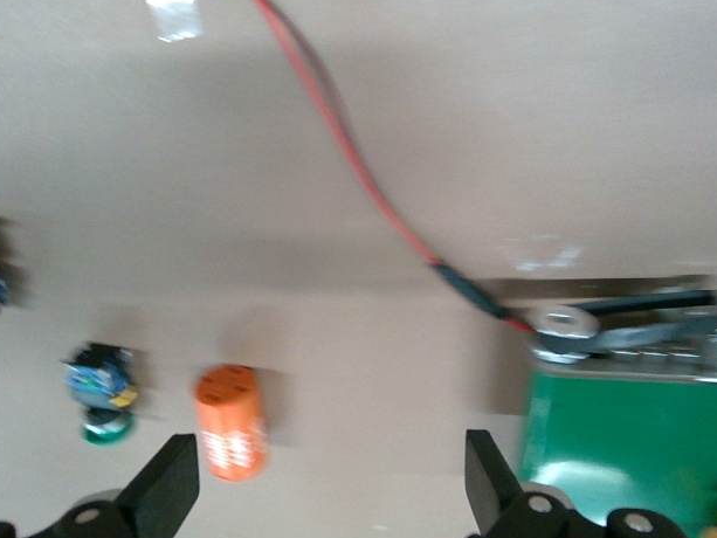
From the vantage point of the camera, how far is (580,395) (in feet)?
0.775

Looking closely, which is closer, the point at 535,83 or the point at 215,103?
the point at 535,83

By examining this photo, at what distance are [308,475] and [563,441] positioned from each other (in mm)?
234

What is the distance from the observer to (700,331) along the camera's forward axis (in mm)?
229

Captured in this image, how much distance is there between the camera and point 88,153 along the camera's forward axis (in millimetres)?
282

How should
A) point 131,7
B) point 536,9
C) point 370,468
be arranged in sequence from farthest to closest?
point 370,468
point 131,7
point 536,9

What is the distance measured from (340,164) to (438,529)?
34.5 centimetres

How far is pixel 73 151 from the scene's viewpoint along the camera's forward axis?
283 millimetres

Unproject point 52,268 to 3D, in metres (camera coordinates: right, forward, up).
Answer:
(-0.223, 0.329, 0.000)

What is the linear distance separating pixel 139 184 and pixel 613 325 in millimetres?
291

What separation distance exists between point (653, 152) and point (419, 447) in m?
0.266

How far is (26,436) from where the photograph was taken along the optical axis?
425 millimetres

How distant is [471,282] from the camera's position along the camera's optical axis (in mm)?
289

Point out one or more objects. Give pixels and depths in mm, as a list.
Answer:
- green-capped button [100,394]: 344 mm

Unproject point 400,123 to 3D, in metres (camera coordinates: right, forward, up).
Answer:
(0.023, 0.250, 0.080)

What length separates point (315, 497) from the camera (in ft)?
1.355

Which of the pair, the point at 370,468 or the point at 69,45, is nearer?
the point at 69,45

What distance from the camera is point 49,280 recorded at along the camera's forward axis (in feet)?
1.097
